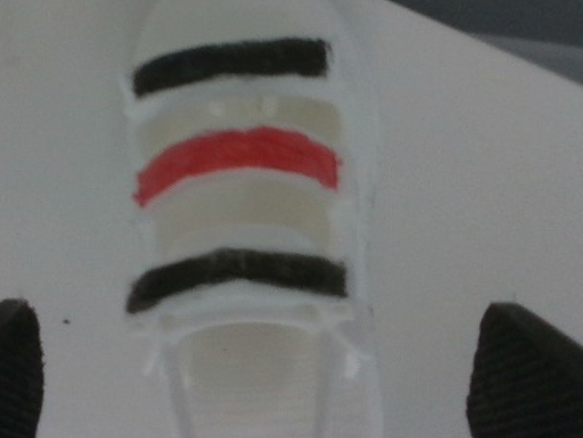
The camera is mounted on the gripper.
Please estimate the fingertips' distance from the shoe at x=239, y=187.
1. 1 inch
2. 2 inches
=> 2
